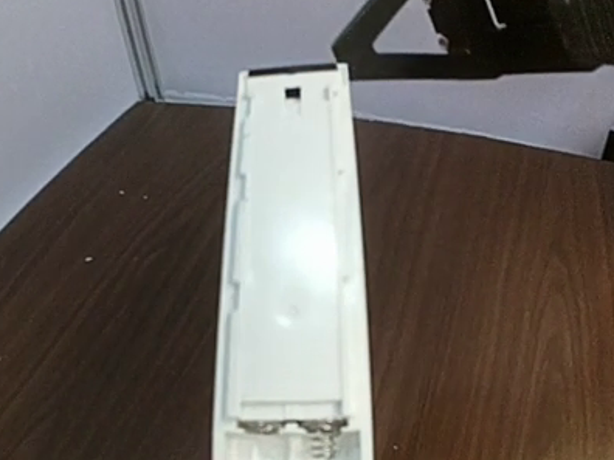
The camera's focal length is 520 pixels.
Prompt: Can you tell me whether pixel x=165, y=287 or pixel x=501, y=158 is closer to the camera? Reply in plain English.
Response: Pixel x=165, y=287 is closer.

Prompt: Tell me if pixel x=278, y=299 is beyond 20 centimeters from the camera. Reply YES or NO.
Response: NO.

Prompt: What's the spatial distance between pixel x=165, y=287 and pixel x=441, y=414? Reply in plain English.
Response: Just about 27.0 centimeters.

Prompt: How far back from the lens is pixel x=534, y=307? Reply in plain English.
Response: Depth: 42.0 centimeters.

